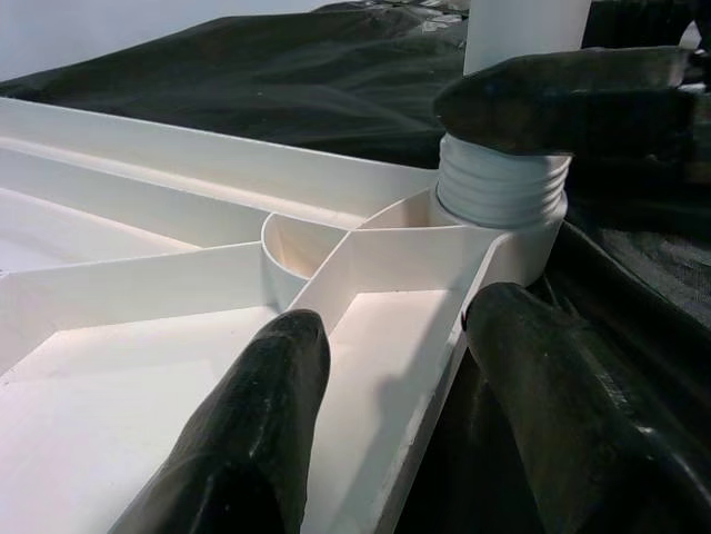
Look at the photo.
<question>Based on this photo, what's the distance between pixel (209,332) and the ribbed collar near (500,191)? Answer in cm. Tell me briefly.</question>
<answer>About 12.2 centimetres.</answer>
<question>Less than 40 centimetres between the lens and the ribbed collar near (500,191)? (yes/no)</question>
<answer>yes</answer>
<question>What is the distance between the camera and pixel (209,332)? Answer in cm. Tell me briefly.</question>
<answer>Approximately 17.4 centimetres.</answer>
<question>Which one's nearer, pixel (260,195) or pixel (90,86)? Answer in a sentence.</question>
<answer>Pixel (260,195) is the nearer one.</answer>
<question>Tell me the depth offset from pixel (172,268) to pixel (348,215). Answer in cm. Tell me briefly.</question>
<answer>5.2 centimetres, approximately.</answer>
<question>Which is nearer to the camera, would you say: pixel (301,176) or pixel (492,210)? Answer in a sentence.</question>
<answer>Pixel (492,210) is closest.</answer>
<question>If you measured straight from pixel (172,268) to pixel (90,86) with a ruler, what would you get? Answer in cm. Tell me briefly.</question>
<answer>Straight line: 31.6 centimetres.</answer>
